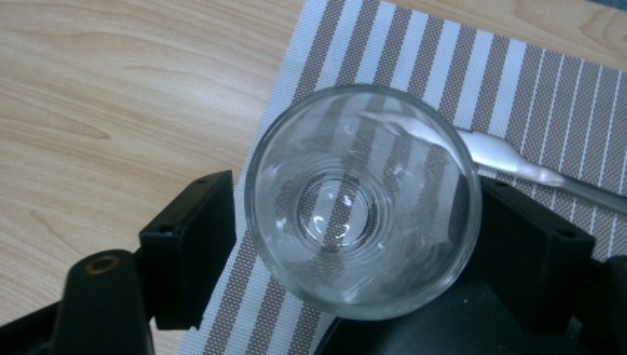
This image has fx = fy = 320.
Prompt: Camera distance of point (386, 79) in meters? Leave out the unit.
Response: 0.208

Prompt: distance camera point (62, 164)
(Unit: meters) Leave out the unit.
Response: 0.197

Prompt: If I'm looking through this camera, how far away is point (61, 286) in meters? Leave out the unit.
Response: 0.185

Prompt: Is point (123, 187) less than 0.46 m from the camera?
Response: yes

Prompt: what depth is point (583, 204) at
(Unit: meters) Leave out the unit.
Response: 0.196

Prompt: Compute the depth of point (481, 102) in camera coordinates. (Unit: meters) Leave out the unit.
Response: 0.206

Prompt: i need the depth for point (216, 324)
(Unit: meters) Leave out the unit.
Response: 0.183

